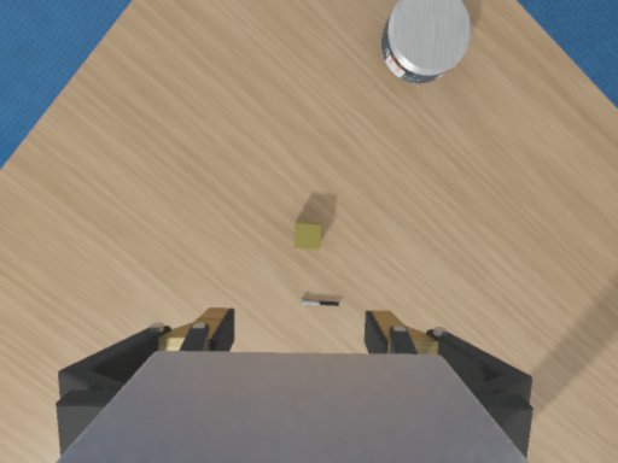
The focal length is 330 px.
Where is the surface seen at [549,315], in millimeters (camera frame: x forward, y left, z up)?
(404, -299, -104)

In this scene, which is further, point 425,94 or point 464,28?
point 425,94

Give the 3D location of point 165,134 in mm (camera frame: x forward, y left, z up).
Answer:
(358, 157, 107)

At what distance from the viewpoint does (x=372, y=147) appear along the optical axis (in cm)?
36.9

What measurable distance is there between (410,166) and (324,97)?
0.413 ft

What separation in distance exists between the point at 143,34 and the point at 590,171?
52.8cm

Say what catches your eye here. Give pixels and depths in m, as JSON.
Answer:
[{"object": "cube", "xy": [308, 234], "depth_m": 0.350}, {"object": "bolt", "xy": [319, 303], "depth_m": 0.382}, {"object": "can", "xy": [425, 39], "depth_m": 0.323}]

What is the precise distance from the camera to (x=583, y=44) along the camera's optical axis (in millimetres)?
1233

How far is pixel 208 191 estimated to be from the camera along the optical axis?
0.367 metres

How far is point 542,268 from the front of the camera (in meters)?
0.396

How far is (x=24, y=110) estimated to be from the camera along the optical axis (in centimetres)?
117.8

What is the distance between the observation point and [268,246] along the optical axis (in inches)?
14.89

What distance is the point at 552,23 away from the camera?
1219 mm

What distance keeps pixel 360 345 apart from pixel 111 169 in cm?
35.2

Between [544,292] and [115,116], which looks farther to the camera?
[544,292]

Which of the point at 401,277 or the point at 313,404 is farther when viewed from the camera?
the point at 401,277

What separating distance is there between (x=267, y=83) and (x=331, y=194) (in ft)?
0.460

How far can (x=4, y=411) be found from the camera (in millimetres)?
389
